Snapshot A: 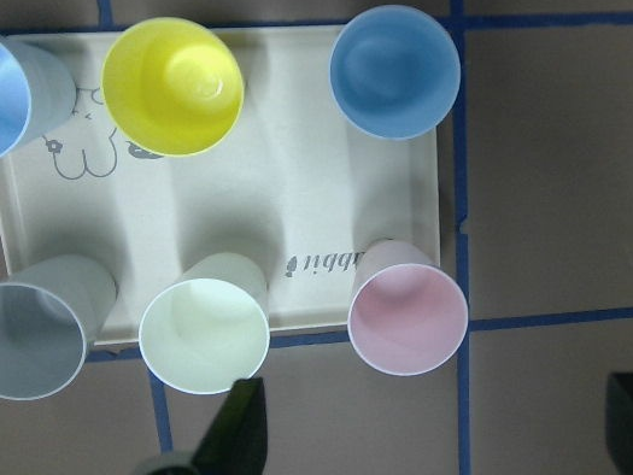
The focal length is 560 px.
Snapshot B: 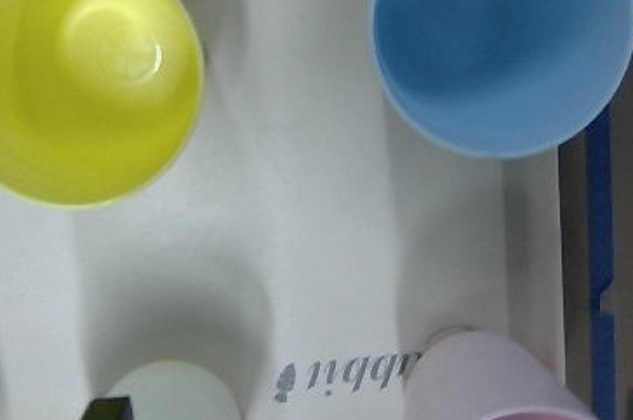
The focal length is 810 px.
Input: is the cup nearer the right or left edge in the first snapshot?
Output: left
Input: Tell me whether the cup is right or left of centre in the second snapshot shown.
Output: right
